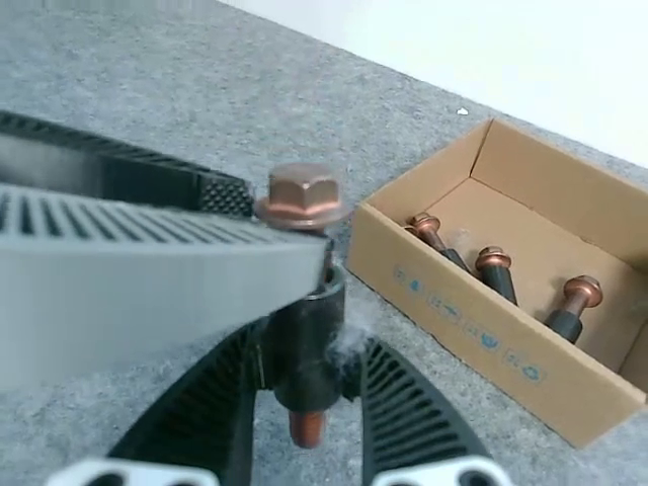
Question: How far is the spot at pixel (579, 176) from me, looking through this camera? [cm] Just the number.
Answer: 29.5

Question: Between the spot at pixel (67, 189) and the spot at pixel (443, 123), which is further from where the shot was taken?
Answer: spot at pixel (443, 123)

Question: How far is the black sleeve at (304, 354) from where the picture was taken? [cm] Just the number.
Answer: 10.3

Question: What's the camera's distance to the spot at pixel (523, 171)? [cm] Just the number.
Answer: 31.9

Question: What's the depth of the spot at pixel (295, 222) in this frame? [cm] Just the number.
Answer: 9.3

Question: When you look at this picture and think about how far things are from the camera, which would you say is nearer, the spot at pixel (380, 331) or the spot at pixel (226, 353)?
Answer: spot at pixel (226, 353)

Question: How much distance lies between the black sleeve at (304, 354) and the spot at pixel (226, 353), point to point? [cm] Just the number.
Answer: 1.8

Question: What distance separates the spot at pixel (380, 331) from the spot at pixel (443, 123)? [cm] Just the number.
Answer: 25.3

